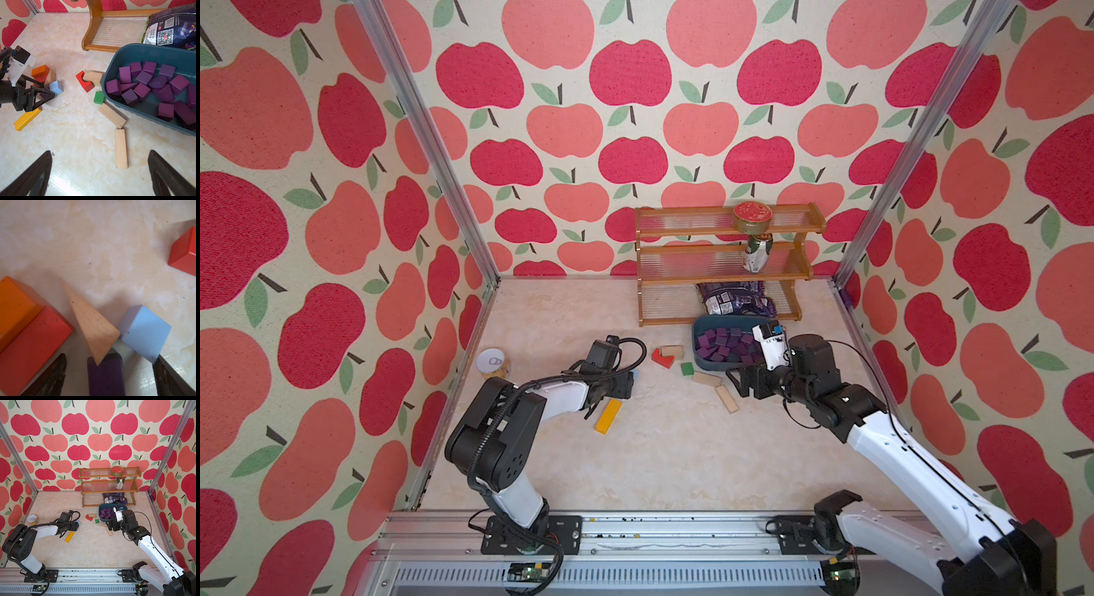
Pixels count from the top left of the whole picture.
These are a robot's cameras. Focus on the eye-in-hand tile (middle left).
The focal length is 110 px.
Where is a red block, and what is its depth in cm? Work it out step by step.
Location: (26, 347)
Endpoints: (14, 338), (42, 365)
Apparent size = √((42 - 14)² + (365 - 338)²) = 39 px
True size ≈ 2.8 cm
Depth = focal length × true size / apparent size = 110 × 2.8 / 39 = 7.9 cm
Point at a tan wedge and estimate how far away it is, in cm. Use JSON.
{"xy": [92, 325], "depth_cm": 7.7}
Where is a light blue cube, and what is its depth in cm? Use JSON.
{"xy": [145, 330], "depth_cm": 8.2}
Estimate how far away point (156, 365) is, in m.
0.086
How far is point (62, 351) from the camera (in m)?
0.097
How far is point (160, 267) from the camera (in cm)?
12.5
